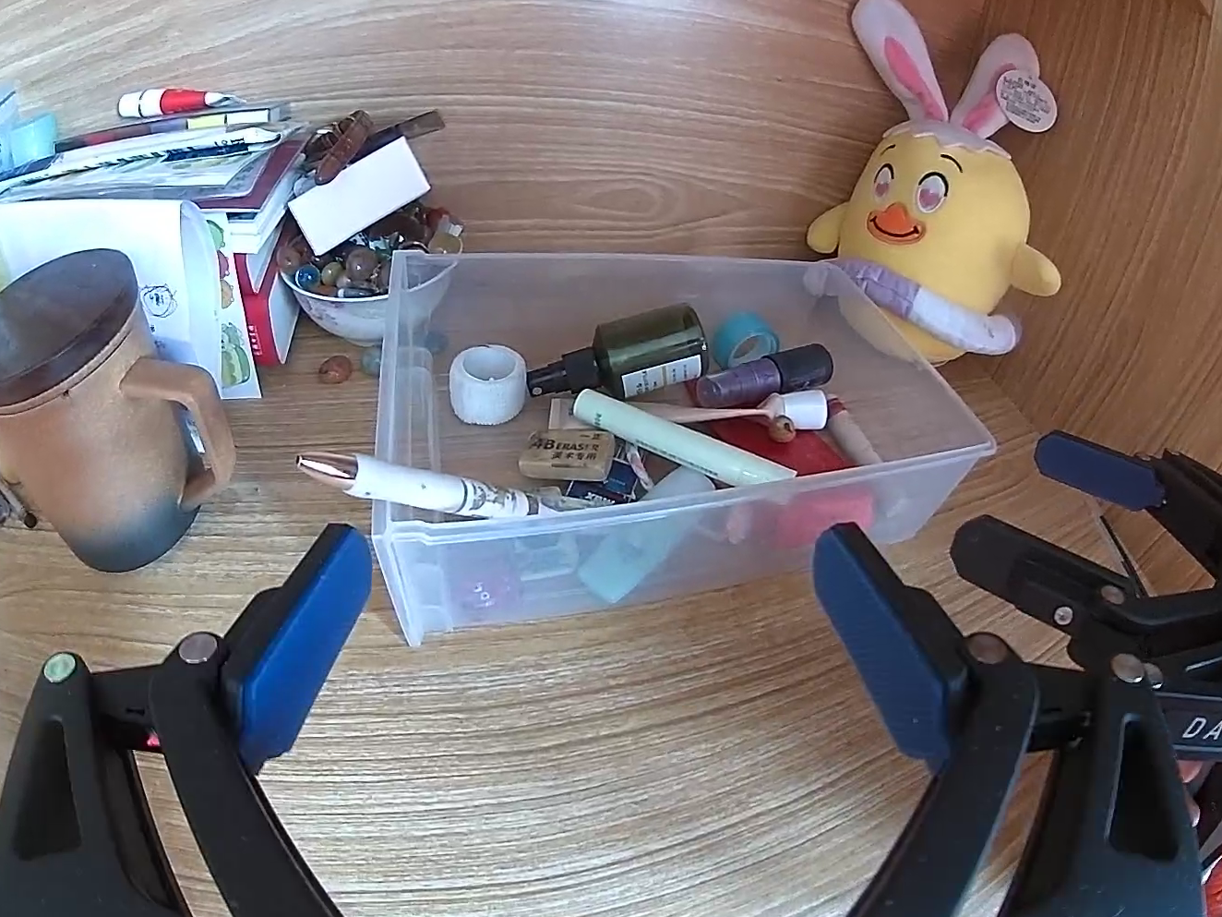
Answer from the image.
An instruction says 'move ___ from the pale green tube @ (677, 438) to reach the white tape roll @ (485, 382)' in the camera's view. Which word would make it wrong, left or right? Right.
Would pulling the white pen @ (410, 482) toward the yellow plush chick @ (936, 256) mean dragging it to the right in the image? Yes.
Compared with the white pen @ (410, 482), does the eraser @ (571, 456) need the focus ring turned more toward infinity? Yes.
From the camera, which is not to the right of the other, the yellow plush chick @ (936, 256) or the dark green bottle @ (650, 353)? The dark green bottle.
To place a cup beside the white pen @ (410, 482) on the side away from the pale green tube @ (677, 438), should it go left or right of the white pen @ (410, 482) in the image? Left.
